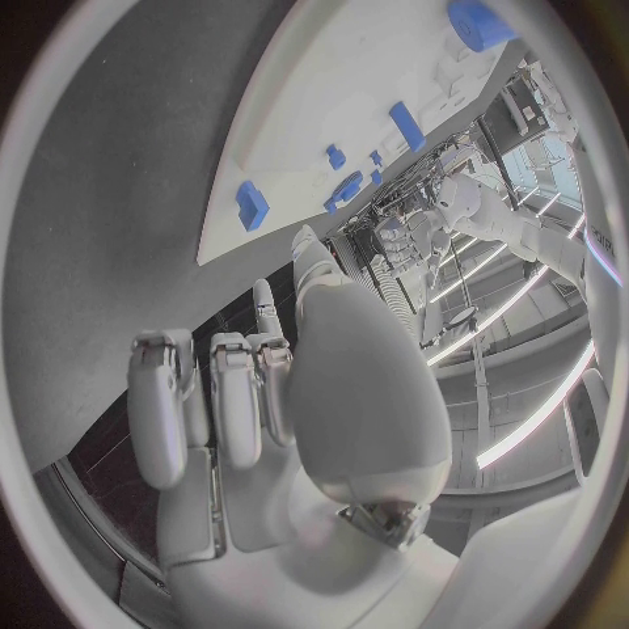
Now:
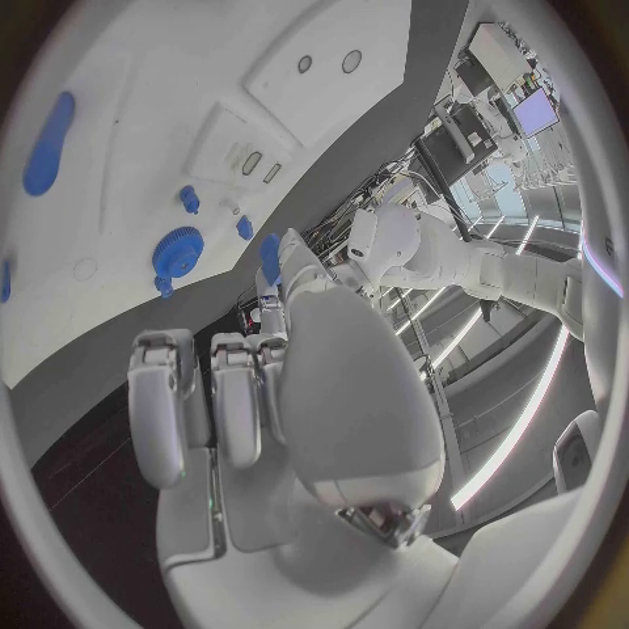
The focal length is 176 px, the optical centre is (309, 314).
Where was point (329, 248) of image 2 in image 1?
[402, 197]
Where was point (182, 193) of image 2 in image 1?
[372, 150]
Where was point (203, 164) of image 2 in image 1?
[391, 140]
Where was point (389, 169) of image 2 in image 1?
[455, 137]
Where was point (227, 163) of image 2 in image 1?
[396, 141]
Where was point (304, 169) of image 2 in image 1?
hidden
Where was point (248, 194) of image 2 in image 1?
[386, 155]
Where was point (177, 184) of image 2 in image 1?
[374, 145]
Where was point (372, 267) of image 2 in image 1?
[452, 214]
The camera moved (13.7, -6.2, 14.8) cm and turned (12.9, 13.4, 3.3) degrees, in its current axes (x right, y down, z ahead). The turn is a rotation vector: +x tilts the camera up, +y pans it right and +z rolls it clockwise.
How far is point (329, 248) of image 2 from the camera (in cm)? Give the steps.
Same point in image 1: (402, 197)
Lens distortion: too large to triangulate
Estimated depth: about 66.1 cm
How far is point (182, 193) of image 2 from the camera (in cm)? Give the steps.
Same point in image 1: (372, 150)
Lens distortion: too large to triangulate
Estimated depth: about 11.5 cm
